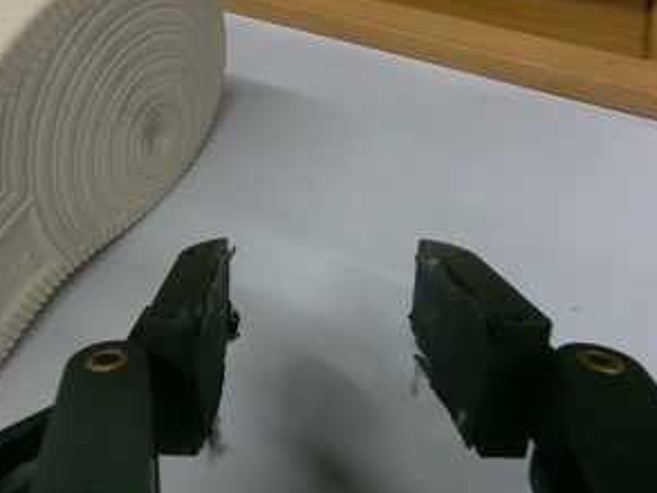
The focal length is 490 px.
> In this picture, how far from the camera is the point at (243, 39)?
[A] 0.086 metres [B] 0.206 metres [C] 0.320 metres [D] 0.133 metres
B
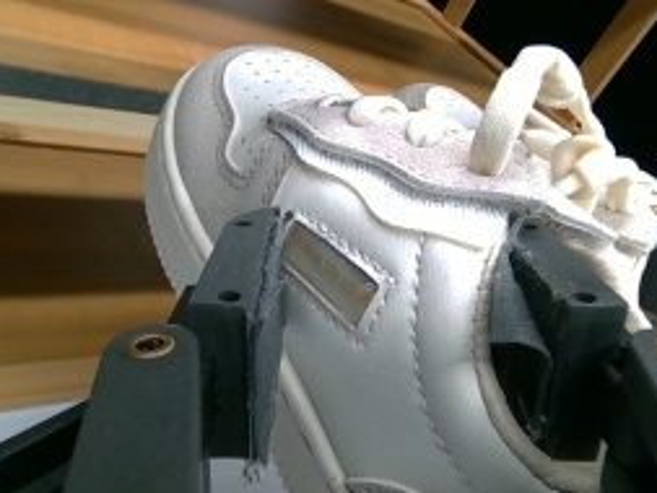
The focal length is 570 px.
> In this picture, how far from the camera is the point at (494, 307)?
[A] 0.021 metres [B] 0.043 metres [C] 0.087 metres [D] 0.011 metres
C
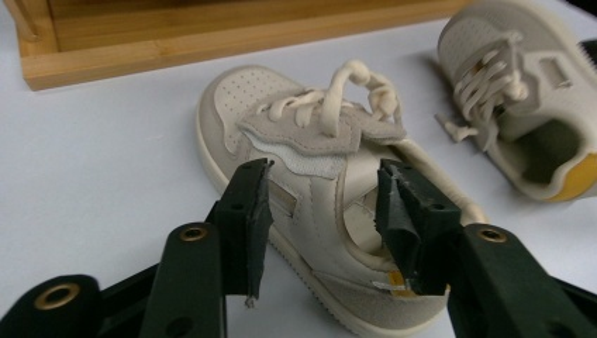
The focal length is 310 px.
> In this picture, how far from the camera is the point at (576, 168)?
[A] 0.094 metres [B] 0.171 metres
B
